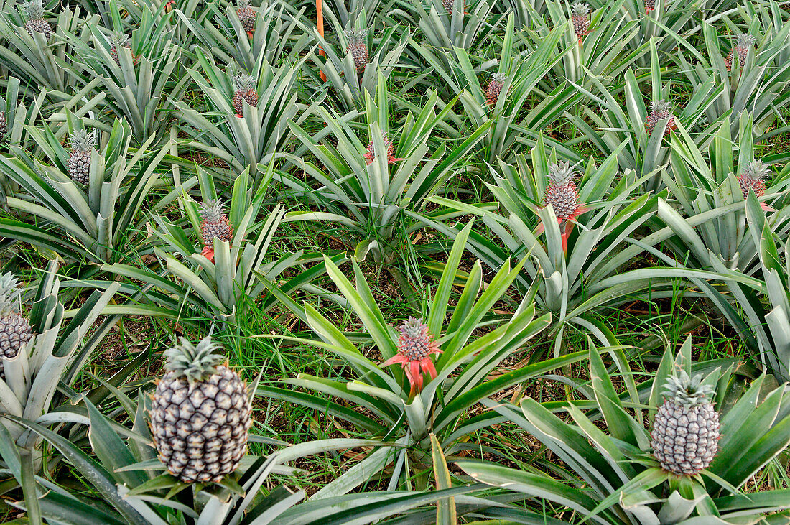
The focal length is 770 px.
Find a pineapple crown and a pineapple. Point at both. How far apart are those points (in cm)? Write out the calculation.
Pineapple crown: pixel (194, 360), depth: about 109.3 cm
Pineapple: pixel (200, 414), depth: about 107.7 cm
Difference in the image plane: about 7.5 cm
Depth difference = 109.3 - 107.7 = 1.6 cm
Total distance = sqrt(difference in the image plane^2 + depth difference^2) = sqrt(7.5^2 + 1.6^2) = 7.7 cm
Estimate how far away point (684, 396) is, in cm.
117.5
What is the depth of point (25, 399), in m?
1.470
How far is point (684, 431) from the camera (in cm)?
117.7
